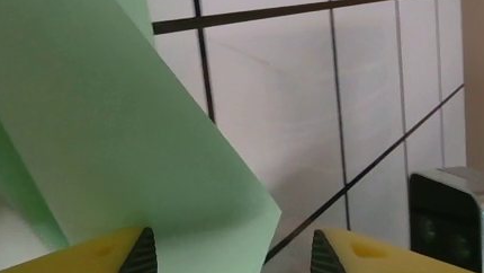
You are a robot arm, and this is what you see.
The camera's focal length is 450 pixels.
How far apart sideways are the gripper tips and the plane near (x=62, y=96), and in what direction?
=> left by 3.6 cm
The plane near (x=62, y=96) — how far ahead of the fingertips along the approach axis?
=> 1.2 cm
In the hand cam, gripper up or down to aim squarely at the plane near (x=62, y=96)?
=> up
